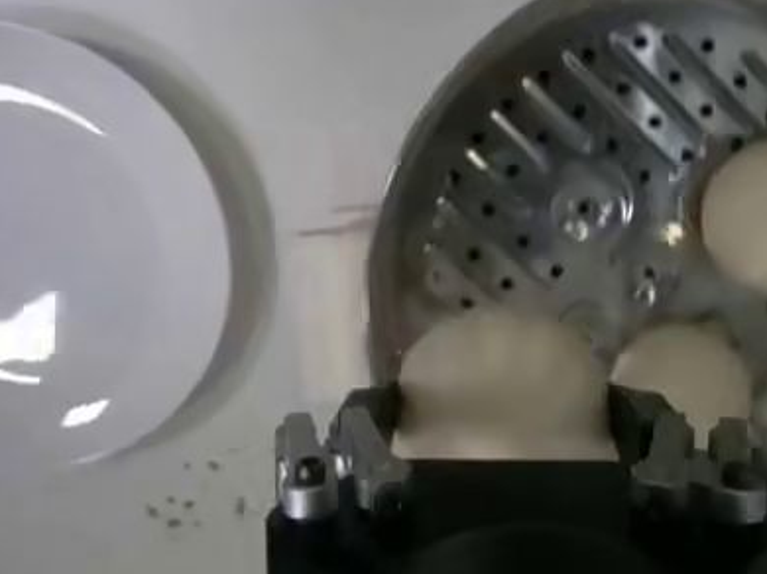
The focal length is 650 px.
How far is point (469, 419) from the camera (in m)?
0.221
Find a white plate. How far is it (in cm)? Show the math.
Pixel: (12, 152)
Opposite edges: (32, 30), (32, 468)
Size in the image = 468 − 30 = 438 px
Actual size ≈ 32.4 cm
Depth = focal length × actual size ÷ size in the image = 650 × 32.4 ÷ 438 = 48.1 cm
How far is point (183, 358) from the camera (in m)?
0.470
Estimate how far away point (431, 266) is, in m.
0.343
